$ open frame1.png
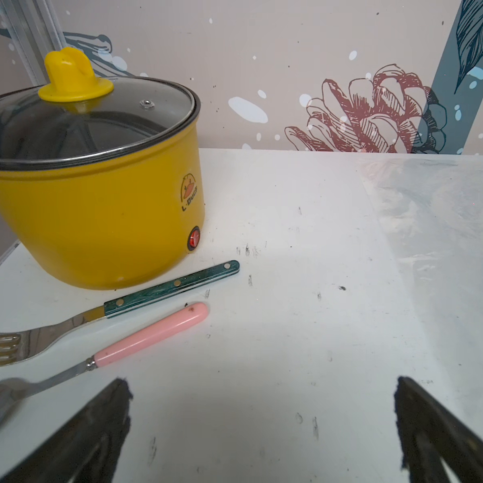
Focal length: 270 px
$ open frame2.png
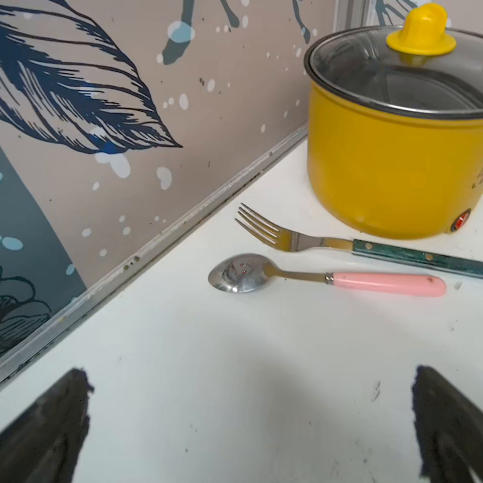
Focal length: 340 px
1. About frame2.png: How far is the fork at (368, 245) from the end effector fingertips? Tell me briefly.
It's 20.9 cm.
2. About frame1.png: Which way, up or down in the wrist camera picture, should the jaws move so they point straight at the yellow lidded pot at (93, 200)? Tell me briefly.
It's up.
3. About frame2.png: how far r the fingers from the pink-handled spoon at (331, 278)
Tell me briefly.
The pink-handled spoon at (331, 278) is 18.0 cm away.
